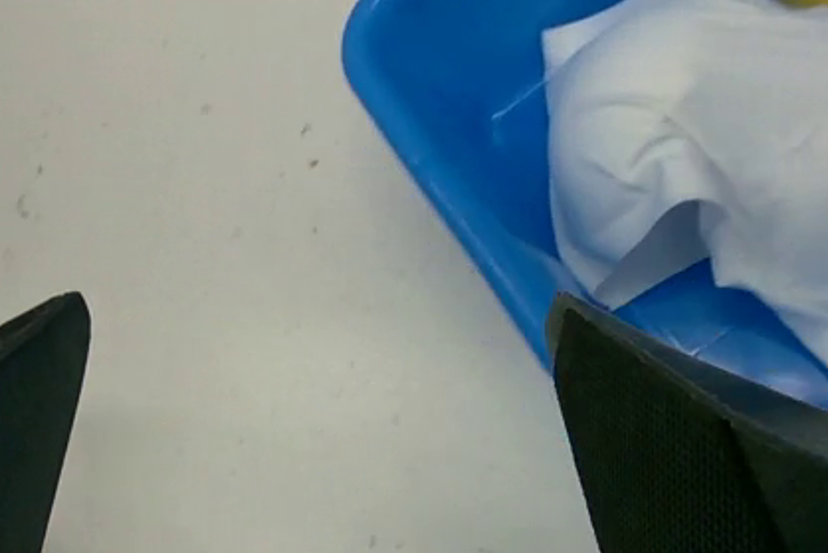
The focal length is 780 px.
The crumpled white cloth at column 739, row 139 is positioned to the gripper's right.
For alignment with the blue tub at column 462, row 159, the direction of travel is right.
